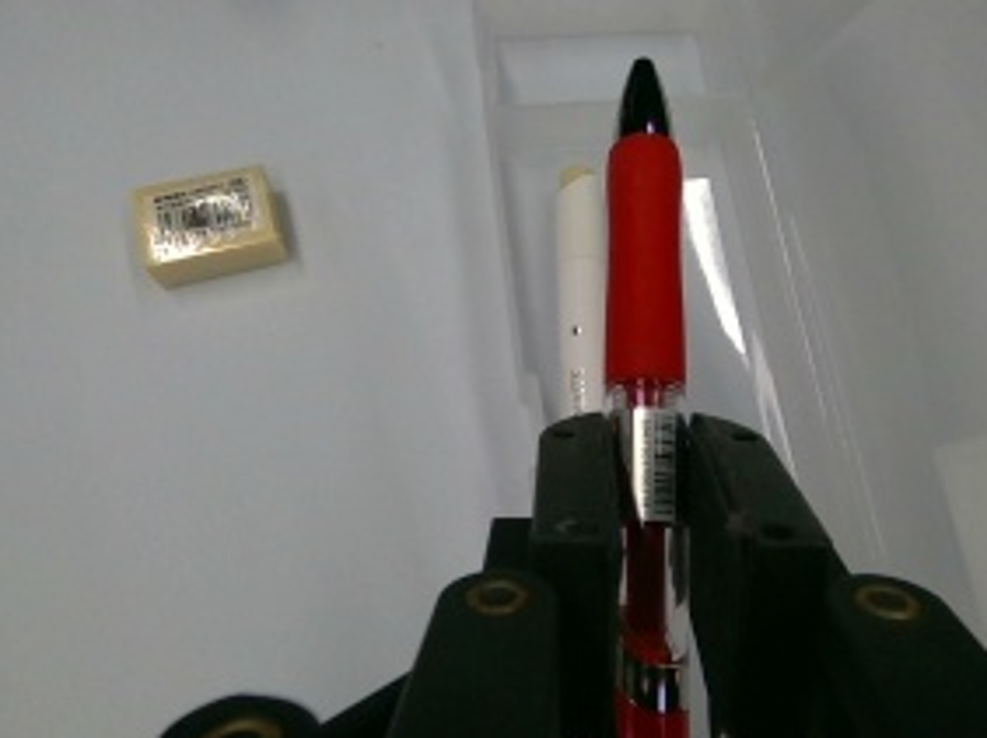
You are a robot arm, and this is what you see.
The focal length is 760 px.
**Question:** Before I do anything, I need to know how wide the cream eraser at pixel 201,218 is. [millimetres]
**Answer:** 33 millimetres.

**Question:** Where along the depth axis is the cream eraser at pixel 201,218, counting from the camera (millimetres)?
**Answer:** 187 millimetres.

